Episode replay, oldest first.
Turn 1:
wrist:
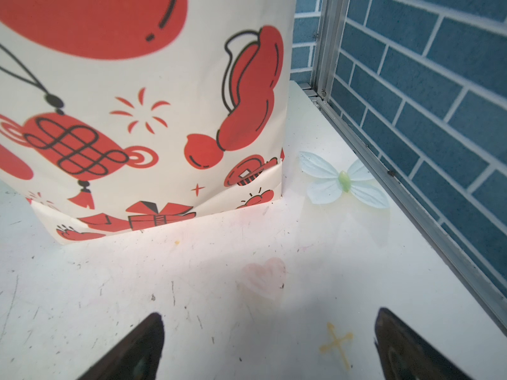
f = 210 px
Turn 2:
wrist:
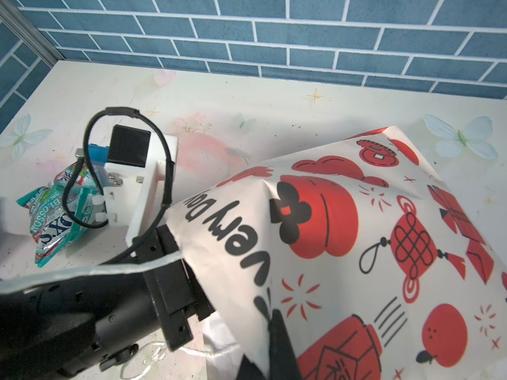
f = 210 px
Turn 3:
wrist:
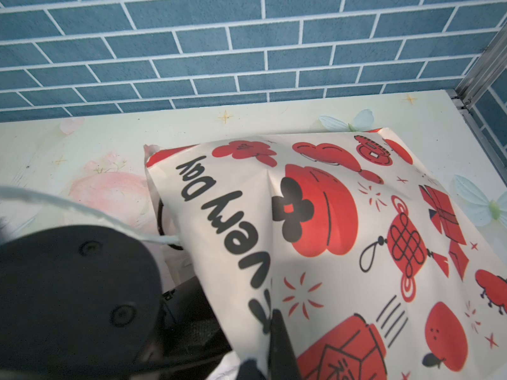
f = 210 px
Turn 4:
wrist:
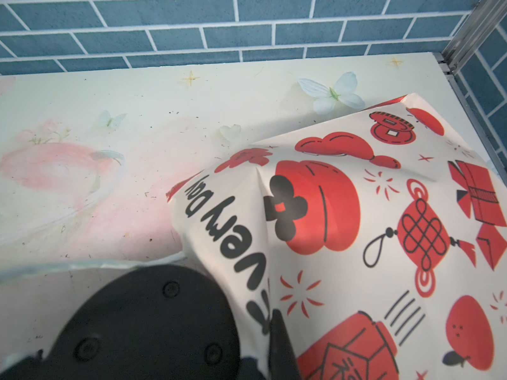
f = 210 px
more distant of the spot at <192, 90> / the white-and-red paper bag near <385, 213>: The spot at <192, 90>
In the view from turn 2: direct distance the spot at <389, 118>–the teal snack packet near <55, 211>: 0.537 m
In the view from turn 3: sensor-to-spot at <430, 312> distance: 0.131 m
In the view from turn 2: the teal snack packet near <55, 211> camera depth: 0.311 m
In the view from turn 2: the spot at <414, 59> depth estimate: 0.364 m
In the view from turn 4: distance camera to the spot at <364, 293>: 0.112 m
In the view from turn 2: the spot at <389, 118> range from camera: 0.368 m
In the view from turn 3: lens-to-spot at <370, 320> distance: 0.114 m
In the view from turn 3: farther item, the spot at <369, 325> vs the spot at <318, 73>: The spot at <318, 73>
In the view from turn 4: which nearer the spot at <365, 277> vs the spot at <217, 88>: The spot at <365, 277>
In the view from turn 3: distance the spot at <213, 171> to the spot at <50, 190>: 0.428 m
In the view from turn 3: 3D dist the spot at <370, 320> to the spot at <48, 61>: 0.616 m
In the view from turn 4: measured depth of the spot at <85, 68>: 0.433 m
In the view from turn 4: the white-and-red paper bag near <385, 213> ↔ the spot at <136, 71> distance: 0.451 m
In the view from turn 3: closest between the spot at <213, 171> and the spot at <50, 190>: The spot at <213, 171>
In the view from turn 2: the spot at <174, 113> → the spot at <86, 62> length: 0.344 m
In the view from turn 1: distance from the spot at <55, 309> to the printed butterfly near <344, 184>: 0.283 m
